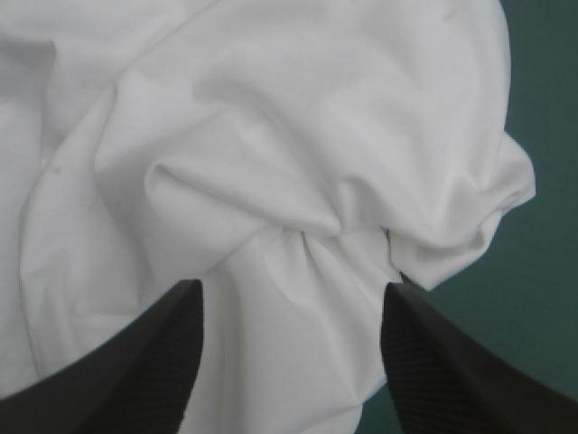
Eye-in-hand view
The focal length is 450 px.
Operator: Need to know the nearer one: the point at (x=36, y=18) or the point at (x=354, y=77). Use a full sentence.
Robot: Looking at the point at (x=36, y=18) and the point at (x=354, y=77), what sits nearer the lens is the point at (x=354, y=77).
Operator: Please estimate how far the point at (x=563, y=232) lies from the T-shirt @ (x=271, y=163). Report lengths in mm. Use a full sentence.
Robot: The straight-line distance between the point at (x=563, y=232) and the T-shirt @ (x=271, y=163) is 157 mm.
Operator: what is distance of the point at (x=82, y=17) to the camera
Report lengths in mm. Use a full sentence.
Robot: Along the camera's viewing axis, the point at (x=82, y=17) is 242 mm out.
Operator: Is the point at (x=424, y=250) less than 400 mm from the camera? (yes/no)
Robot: Yes
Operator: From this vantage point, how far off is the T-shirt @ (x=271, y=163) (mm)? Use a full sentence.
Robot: From where the picture was taken, the T-shirt @ (x=271, y=163) is about 220 mm away.
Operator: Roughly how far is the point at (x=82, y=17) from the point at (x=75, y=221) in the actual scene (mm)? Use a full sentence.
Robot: Going straight from the point at (x=82, y=17) to the point at (x=75, y=221) covers 109 mm.
